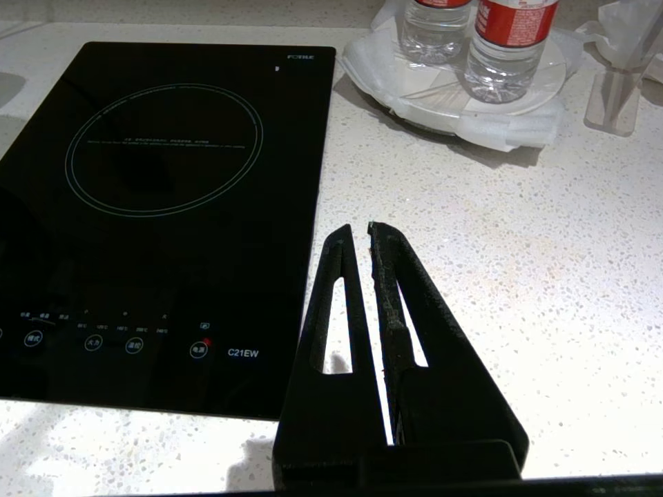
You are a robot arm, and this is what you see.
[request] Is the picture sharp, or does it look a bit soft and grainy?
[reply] It looks a bit soft and grainy, though the larger objects are still easy to make out.
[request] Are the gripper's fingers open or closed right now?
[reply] The gripper looks nearly closed, with just a narrow gap between its two fingers.
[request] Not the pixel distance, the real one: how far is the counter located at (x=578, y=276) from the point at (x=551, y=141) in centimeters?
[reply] 12.5 centimeters
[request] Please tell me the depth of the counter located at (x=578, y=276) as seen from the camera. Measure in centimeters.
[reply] 34.6 centimeters
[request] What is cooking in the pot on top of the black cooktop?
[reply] There is no pot on the black cooktop; its surface is empty.
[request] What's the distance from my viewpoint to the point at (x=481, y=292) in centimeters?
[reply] 33.9 centimeters
